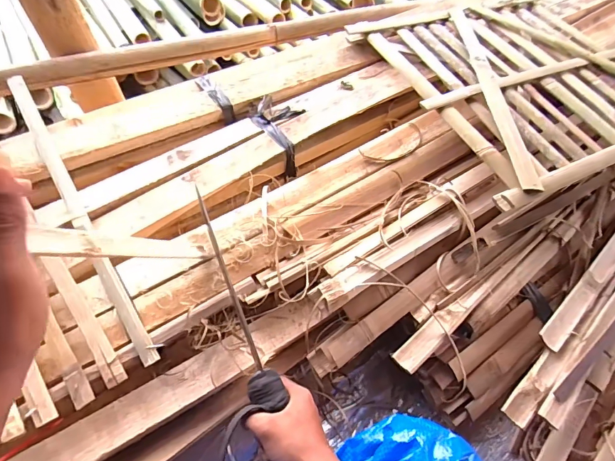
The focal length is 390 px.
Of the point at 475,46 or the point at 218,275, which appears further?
the point at 475,46

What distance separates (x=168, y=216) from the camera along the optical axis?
0.582 metres

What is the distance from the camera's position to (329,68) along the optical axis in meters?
0.743

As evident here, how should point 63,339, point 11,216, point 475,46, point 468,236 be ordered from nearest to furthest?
point 11,216 → point 63,339 → point 468,236 → point 475,46

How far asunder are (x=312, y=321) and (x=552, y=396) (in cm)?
31.8

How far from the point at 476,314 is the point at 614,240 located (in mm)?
273

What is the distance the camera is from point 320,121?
2.178 feet

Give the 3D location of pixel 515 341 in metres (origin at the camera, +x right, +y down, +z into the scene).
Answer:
(0.301, 0.160, 0.550)

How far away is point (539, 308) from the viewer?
1.870 feet

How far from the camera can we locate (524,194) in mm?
533

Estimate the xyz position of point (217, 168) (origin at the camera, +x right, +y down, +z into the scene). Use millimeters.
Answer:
(-136, -95, 616)

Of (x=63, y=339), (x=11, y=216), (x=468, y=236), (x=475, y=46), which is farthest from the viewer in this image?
(x=475, y=46)

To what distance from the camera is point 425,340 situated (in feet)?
1.706

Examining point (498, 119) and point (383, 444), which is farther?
point (498, 119)

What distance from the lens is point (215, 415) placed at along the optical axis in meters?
0.500

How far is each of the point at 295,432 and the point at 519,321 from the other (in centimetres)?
36.6

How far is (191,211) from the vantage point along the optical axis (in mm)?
635

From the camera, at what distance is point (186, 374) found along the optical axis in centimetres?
51.0

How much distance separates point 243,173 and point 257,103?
158 millimetres

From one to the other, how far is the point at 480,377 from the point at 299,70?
1.946 feet

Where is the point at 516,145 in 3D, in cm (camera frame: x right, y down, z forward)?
(31.7, -12.9, 57.3)

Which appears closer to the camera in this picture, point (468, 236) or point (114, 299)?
point (114, 299)

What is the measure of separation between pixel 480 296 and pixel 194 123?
521 mm
